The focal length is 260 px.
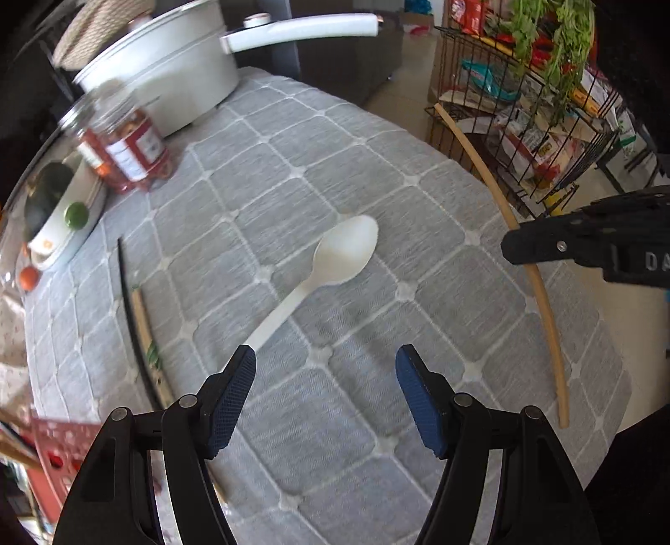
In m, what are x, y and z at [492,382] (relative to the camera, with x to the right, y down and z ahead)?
(0.109, 0.066, 0.135)

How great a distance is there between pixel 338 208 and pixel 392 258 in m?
0.06

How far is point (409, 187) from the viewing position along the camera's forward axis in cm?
20.0

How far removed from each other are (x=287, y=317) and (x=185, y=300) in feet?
0.28

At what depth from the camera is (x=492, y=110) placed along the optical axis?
0.900 ft

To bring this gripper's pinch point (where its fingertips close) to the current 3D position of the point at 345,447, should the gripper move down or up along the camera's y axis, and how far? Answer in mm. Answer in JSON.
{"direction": "down", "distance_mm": 65}

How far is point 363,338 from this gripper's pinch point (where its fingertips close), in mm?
36

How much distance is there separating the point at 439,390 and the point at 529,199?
1.323 ft

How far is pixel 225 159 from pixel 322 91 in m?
0.16

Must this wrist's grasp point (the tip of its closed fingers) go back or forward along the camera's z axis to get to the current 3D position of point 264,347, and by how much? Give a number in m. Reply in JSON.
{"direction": "forward", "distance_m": 0.031}

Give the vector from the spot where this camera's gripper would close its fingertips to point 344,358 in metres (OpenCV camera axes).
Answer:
(0.011, 0.012, 0.024)

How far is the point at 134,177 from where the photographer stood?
0.21 m

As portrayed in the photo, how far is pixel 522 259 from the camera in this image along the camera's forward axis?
0.10 metres

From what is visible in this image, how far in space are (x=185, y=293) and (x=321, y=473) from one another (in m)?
0.16

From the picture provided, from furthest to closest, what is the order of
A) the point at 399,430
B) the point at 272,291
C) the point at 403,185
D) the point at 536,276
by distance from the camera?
the point at 403,185
the point at 272,291
the point at 399,430
the point at 536,276

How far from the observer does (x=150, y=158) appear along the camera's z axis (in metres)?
0.20

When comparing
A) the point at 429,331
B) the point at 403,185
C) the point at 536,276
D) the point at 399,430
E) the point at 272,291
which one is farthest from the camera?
the point at 403,185

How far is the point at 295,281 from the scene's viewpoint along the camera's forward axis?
0.584 ft

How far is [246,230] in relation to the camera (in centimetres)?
19.9

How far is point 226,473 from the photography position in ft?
0.42

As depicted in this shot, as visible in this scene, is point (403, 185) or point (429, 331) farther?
point (403, 185)

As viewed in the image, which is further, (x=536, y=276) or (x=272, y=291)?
(x=272, y=291)

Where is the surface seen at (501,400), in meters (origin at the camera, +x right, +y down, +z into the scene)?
(0.116, 0.078, 0.128)

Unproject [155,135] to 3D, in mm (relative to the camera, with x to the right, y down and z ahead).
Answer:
(-181, -156, 193)

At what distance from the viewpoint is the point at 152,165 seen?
20.9cm

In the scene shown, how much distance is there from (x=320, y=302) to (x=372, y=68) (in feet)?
2.96

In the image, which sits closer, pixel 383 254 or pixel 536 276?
pixel 536 276
